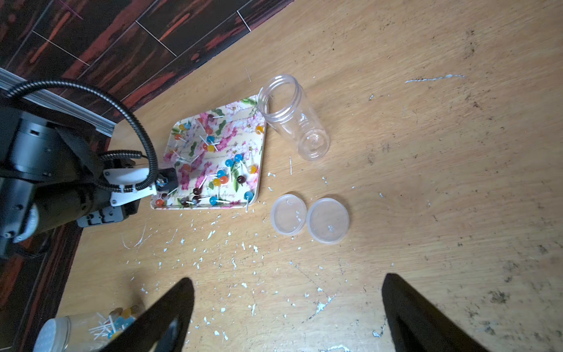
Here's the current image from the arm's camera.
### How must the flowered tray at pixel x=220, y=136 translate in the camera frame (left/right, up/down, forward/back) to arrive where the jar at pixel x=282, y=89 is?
137 millimeters to the right, then 13 millimeters up, then 197 millimeters back

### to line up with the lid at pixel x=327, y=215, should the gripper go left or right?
right

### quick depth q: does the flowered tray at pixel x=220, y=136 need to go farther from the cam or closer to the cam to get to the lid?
closer

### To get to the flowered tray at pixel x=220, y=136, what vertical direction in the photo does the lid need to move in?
up

